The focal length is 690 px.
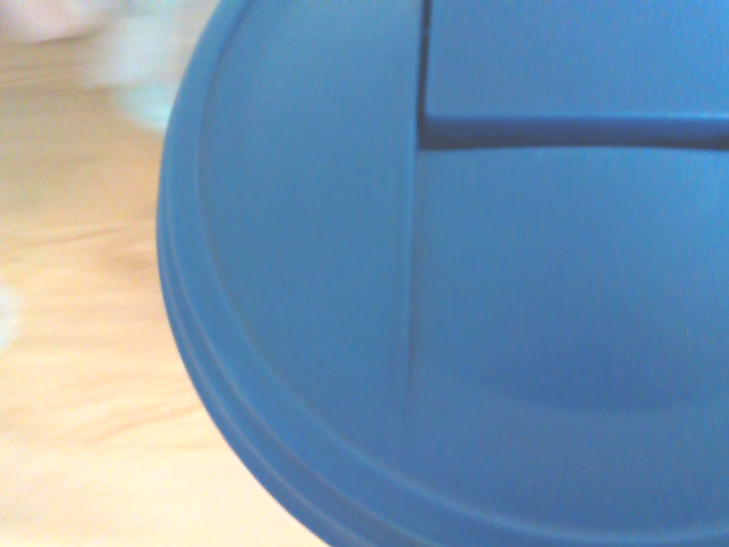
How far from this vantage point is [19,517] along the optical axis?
15.46 inches

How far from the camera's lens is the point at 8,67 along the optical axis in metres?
0.515

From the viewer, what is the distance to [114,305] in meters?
0.438

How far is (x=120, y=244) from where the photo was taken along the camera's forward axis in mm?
453

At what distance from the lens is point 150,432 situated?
40.6 centimetres

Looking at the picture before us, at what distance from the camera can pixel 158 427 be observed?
40.7 cm

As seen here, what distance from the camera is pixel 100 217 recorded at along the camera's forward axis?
46.2 cm

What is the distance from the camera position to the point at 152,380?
1.371 feet

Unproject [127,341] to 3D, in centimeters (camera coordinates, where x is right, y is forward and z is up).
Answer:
(-14.6, 42.8, -4.1)
